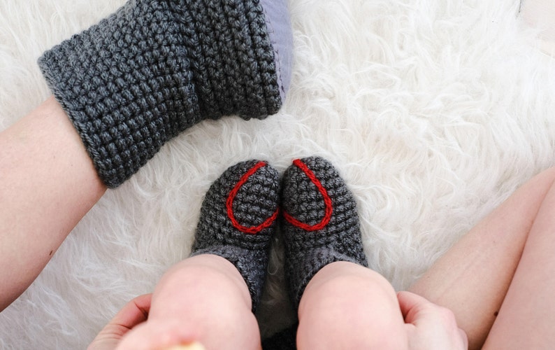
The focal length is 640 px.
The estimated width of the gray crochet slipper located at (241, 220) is 5.7 cm.
